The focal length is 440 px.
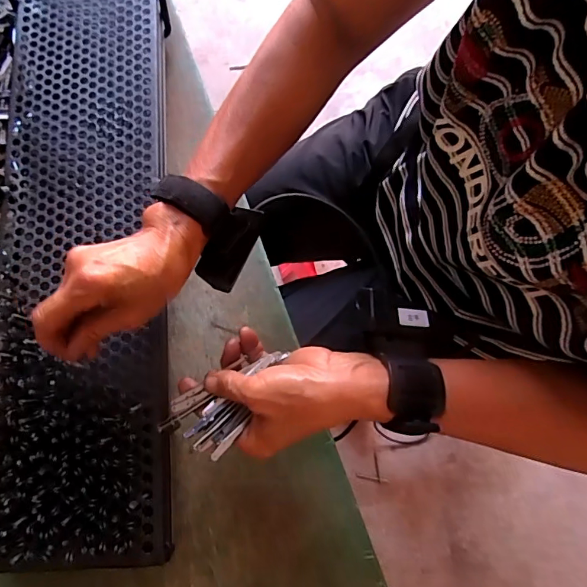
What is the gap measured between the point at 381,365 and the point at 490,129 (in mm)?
161

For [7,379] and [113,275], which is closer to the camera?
[113,275]

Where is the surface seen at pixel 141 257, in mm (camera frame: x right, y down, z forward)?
(-104, -25, 286)

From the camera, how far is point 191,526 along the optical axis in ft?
1.259

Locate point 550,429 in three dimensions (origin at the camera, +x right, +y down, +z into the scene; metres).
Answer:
(0.151, 0.081, 0.297)

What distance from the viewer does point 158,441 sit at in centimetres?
33.6

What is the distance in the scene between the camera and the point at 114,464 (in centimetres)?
31.4

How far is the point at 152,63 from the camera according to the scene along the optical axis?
410 millimetres

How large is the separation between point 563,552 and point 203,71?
1.313 meters

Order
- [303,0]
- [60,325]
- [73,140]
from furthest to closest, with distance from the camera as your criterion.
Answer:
1. [73,140]
2. [303,0]
3. [60,325]

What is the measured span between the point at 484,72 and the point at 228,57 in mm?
1040

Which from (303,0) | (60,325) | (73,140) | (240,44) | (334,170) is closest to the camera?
(60,325)

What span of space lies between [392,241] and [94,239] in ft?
0.941

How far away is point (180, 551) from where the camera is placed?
37.7cm

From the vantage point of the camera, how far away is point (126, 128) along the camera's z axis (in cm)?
39.1

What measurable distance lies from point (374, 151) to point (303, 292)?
0.170m

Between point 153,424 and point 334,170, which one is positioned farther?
point 334,170

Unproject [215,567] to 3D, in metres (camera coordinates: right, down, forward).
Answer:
(-0.070, 0.232, 0.377)

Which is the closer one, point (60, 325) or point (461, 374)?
point (60, 325)

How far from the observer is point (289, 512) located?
39.7 centimetres

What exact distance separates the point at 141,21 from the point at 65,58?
3.35 inches

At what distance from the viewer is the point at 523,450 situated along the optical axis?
0.310m

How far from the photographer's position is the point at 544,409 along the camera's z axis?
0.298 metres
